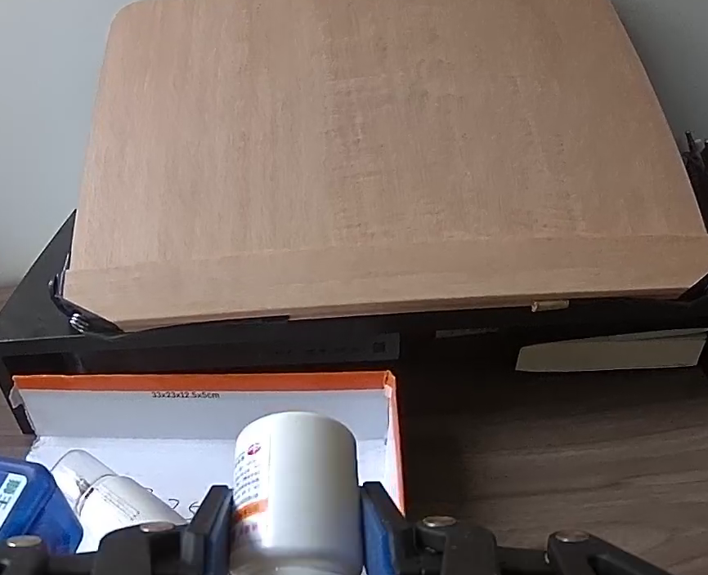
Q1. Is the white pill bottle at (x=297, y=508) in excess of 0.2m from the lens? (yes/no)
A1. No

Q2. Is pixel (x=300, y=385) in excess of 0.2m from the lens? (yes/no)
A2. Yes

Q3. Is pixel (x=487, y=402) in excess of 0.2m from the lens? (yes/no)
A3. Yes

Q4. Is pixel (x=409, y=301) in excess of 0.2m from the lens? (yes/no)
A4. Yes

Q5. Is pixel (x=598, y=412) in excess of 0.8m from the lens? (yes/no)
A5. No

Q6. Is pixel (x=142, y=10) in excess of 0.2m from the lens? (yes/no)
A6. Yes

